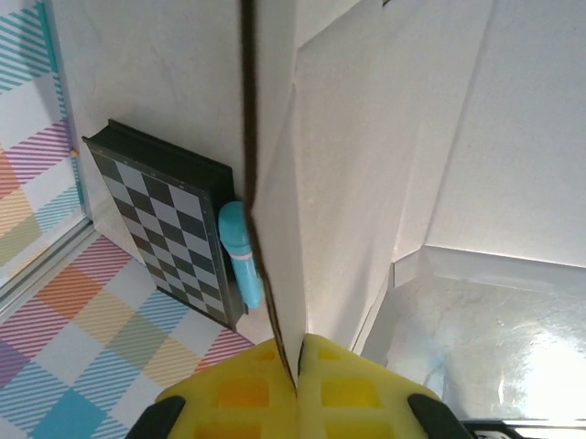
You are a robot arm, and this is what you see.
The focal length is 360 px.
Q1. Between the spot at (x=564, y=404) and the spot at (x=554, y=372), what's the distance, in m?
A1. roughly 0.062 m

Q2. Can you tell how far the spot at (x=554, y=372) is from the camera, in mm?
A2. roughly 363 mm

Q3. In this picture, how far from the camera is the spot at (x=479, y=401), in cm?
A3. roughly 47.2 cm

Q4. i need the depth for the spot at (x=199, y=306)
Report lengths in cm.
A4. roughly 63.5 cm

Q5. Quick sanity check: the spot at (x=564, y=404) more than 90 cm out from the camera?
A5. no

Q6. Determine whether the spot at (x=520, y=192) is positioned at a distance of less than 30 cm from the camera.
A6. yes

